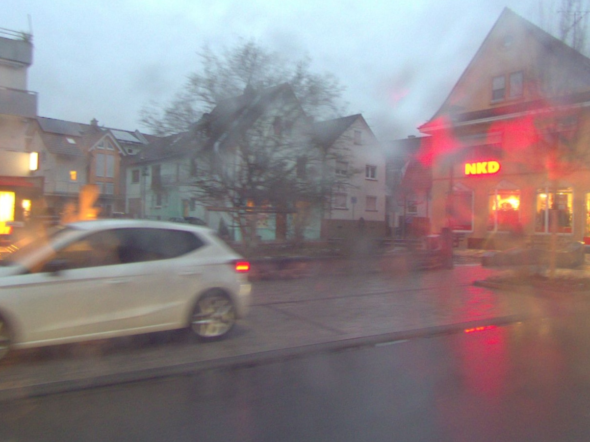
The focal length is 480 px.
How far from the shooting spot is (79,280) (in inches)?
193

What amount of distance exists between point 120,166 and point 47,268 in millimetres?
44473

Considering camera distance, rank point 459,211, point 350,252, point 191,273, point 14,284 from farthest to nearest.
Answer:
point 459,211 → point 350,252 → point 191,273 → point 14,284

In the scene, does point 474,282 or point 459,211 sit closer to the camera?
point 474,282

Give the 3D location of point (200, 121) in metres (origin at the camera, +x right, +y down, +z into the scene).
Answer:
(-2.68, -2.71, 13.40)

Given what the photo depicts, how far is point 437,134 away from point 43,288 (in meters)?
29.6

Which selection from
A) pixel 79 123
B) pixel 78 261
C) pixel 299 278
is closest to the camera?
pixel 78 261

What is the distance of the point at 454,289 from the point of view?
10328mm

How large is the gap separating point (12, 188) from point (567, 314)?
79.2ft

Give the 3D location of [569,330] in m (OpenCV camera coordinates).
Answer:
(13.62, 5.27, 25.86)

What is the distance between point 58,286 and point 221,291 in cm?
194

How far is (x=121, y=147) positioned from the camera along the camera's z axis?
45518 mm

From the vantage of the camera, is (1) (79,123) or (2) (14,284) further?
(1) (79,123)

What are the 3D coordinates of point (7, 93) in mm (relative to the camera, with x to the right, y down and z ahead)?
(-13707, -5852, 21685)

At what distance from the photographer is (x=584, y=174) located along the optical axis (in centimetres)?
2550

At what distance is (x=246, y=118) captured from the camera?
12144 millimetres

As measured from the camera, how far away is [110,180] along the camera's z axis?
4514 centimetres

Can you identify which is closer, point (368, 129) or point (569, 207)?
point (569, 207)

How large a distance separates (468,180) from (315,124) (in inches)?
763

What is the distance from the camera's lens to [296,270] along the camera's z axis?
38.2 feet

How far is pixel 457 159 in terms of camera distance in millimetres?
30399

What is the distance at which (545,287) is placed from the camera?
10482 mm

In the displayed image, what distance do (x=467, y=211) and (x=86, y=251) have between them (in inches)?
1081
